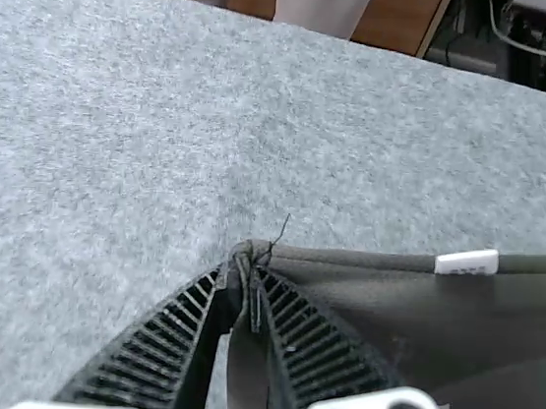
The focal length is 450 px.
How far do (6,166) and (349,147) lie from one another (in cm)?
22.2

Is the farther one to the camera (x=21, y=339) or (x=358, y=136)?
(x=358, y=136)

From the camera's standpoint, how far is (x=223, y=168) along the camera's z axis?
0.286m

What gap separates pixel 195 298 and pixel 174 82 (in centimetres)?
24.0

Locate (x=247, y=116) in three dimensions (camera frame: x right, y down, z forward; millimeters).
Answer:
(-18, -61, 308)

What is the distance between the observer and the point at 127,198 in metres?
0.273

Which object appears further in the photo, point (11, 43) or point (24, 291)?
point (11, 43)

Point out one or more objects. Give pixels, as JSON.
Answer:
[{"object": "small white tag", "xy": [465, 261]}]

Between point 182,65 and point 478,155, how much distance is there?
217 millimetres

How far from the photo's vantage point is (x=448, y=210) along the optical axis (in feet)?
0.907

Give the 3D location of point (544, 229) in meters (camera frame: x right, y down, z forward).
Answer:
(0.162, 0.015, 0.272)

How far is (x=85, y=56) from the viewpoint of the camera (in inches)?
13.00

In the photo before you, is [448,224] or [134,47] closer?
[448,224]

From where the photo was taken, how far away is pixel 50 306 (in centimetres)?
23.8

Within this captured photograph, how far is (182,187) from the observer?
0.279m

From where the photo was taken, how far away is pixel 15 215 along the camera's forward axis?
0.264 m

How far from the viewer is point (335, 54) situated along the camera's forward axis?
34.1 cm

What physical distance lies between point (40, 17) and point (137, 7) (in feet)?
0.248
